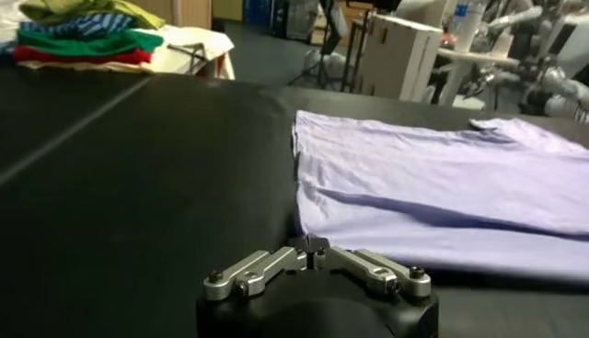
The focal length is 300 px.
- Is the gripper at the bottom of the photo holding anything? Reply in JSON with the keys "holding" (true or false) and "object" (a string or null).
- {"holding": false, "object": null}
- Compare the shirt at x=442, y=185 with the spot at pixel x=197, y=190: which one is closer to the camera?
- the spot at pixel x=197, y=190
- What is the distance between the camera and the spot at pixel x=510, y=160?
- 44.4 centimeters
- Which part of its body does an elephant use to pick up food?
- Its trunk
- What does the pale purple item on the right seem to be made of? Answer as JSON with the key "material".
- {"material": "fabric"}
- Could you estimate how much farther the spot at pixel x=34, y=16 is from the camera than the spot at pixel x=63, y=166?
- 27.6 centimeters
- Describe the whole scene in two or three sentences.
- A robot gripper with silver linkages faces a dark tabletop where a pale purple piece of fabric is laid out on the right. At the far left is a stack of folded fabrics in several colours, including green and red. The cluttered background has a white box, a clear bottle and what looks like robotic equipment.
